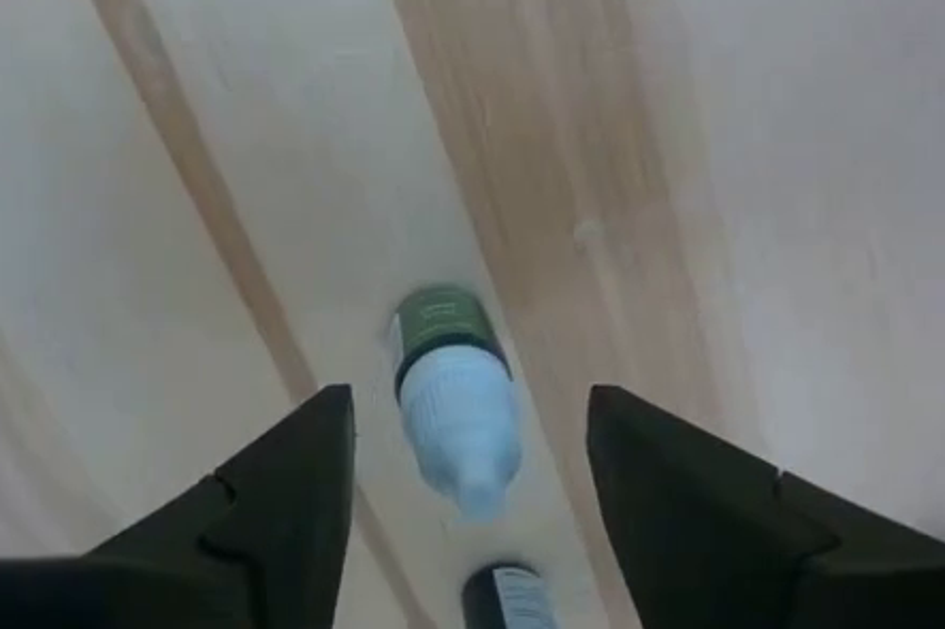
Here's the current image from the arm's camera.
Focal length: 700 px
If I'm the end effector, what's the offset to the white cap @ [457, 397] from my fingertips? I need it in cm.
=> 0.3cm to the left, then 0.4cm up, then 0.4cm back
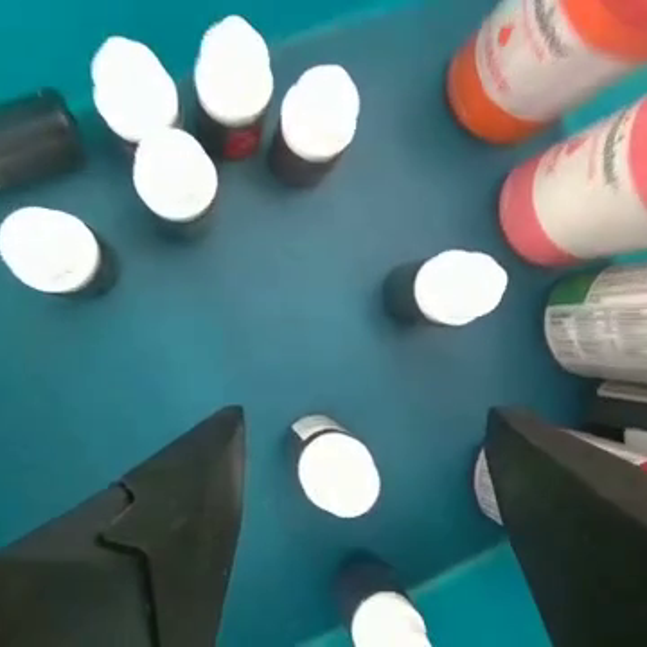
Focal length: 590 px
If I'm the end effector, what's the offset to the white cap @ [47, 243] from my fingertips? I need it in cm.
=> 6.5cm to the left, then 2.9cm up, then 2.3cm forward
